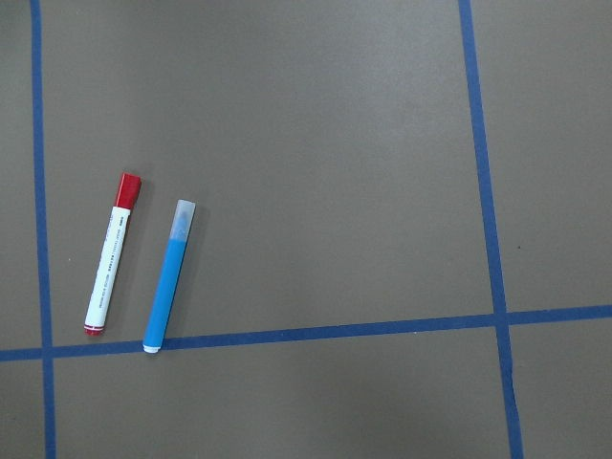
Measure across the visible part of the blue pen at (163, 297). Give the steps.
Physical size: about 13.2 cm
Edge pixels: (150, 352), (187, 201)
Apparent size = sqrt((187 - 150)^2 + (352 - 201)^2) = 155 px
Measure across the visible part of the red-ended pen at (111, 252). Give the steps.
Physical size: about 14.1 cm
Edge pixels: (91, 333), (131, 175)
Apparent size = sqrt((131 - 91)^2 + (333 - 175)^2) = 163 px
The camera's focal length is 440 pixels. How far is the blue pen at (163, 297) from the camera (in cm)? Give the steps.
Distance from the camera = focal length * physical size / apparent size = 440 * 13.2 / 155 = 37.5 cm
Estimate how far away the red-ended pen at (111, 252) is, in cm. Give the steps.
Distance from the camera = focal length * physical size / apparent size = 440 * 14.1 / 163 = 38.1 cm
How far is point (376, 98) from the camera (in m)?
0.39
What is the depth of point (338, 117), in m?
0.39
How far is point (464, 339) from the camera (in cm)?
36.1
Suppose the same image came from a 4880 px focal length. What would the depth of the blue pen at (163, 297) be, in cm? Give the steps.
Distance from the camera = focal length * physical size / apparent size = 4880 * 13.2 / 155 = 415.6 cm
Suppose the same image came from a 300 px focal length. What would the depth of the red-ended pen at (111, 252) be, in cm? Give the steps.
Distance from the camera = focal length * physical size / apparent size = 300 * 14.1 / 163 = 26.0 cm
